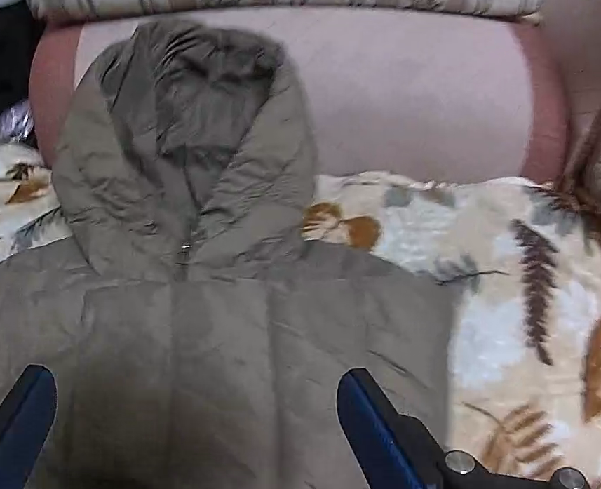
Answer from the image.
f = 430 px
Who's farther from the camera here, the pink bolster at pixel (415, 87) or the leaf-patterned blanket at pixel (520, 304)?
pink bolster

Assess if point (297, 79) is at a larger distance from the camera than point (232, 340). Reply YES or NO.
YES

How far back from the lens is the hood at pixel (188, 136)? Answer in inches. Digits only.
18.1

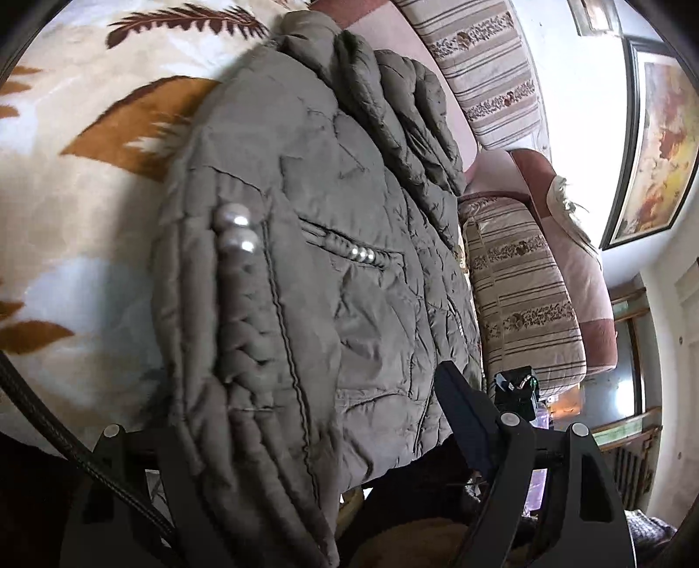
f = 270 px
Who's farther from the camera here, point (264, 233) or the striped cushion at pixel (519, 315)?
striped cushion at pixel (519, 315)

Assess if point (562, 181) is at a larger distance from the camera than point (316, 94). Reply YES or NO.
YES

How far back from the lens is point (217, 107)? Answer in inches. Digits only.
3.6

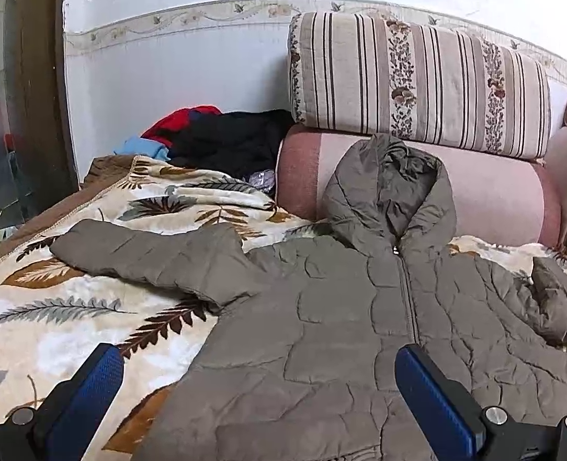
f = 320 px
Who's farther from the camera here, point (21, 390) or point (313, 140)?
point (313, 140)

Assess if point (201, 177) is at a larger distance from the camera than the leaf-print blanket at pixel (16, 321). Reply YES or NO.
YES

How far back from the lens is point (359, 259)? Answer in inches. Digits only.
20.3

